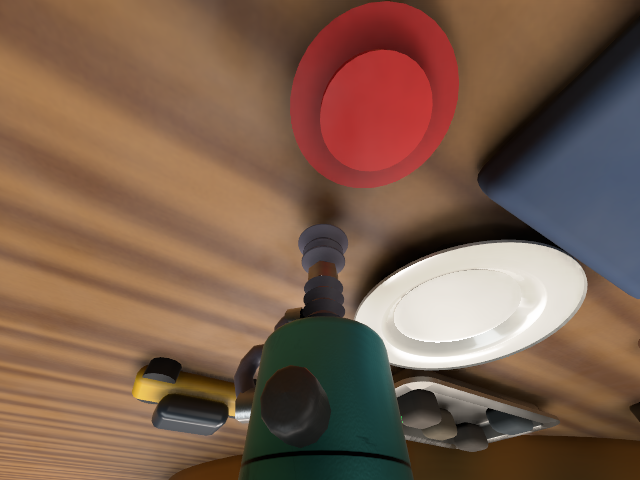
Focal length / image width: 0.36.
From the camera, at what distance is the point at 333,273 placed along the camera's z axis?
4.04 inches

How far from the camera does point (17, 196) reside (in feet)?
0.405

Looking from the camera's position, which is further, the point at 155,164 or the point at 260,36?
the point at 155,164

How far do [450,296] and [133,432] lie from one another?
0.502 meters

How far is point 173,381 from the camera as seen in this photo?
22.8 cm

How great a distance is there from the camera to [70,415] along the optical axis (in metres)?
0.334

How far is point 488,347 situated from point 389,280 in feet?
0.382

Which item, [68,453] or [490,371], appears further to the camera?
[68,453]

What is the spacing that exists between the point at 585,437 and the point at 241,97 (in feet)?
2.055

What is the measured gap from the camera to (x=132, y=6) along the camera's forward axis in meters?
0.080

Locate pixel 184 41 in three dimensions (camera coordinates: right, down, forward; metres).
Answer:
(-0.046, -0.068, 0.085)

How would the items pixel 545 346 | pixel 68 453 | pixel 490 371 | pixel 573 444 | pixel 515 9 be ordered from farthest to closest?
pixel 68 453 > pixel 573 444 > pixel 490 371 > pixel 545 346 > pixel 515 9

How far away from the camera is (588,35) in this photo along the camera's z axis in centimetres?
8.3

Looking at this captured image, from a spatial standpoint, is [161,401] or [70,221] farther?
[161,401]

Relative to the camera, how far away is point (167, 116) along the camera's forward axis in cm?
10.0

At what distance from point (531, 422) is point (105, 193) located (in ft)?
1.398

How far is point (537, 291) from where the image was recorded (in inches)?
5.91

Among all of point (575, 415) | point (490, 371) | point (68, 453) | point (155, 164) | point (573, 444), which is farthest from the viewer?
point (68, 453)

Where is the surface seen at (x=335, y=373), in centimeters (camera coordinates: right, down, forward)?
(0.4, 3.1, 5.8)

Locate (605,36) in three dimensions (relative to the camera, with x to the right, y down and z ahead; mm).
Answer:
(95, -68, 83)

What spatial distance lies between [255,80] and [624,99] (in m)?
0.119

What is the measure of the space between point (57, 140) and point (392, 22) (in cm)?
13.9

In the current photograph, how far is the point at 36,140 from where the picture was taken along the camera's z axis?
0.348ft
